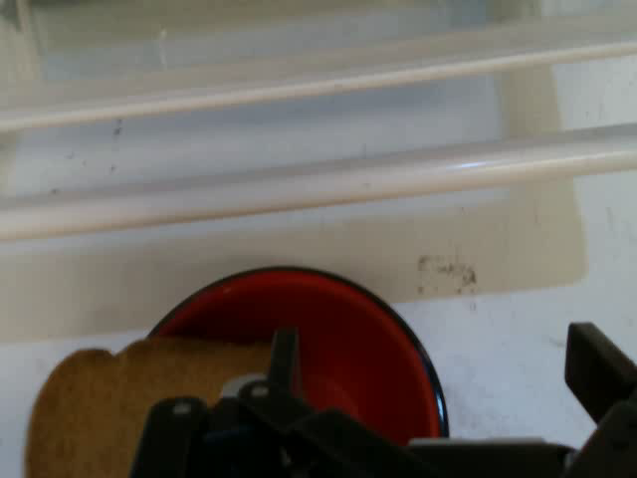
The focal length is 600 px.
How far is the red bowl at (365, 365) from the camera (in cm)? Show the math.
True span ≈ 12.7 cm
Edges: (204, 288), (442, 392)
Apparent span = √((442 − 204)² + (392 − 288)²) = 260 px
Distance from the camera = focal length × true span ÷ apparent span = 600 × 12.7 ÷ 260 = 29.3 cm
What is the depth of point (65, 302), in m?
0.375
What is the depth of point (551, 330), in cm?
33.9
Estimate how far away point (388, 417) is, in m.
0.309
